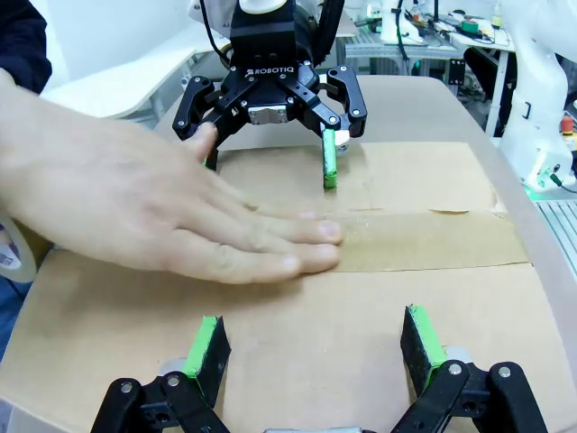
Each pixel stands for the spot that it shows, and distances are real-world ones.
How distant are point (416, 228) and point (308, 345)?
0.332 feet

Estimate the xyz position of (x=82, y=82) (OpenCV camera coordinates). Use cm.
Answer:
(-83.2, -56.1, 105.5)

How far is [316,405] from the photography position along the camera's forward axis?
120 millimetres

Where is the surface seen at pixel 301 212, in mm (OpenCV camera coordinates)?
(8, -6, 206)

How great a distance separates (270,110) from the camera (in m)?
0.24

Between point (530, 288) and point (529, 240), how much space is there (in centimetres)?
20.6

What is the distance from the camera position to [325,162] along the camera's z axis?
218mm

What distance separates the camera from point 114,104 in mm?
734

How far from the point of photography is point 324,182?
22.3 centimetres

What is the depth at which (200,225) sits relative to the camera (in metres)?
0.15

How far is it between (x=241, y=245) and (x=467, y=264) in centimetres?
12.5

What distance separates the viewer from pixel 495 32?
1352 millimetres

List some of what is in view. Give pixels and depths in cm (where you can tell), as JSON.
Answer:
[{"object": "box", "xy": [433, 180], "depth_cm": 22.6}, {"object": "tape roll", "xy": [13, 253]}]

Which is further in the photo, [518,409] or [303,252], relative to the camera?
[303,252]

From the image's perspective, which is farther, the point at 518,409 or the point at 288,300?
the point at 288,300

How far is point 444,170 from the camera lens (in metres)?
0.23

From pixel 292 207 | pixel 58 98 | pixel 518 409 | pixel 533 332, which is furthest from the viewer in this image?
pixel 58 98

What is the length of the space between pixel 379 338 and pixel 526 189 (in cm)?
60.0
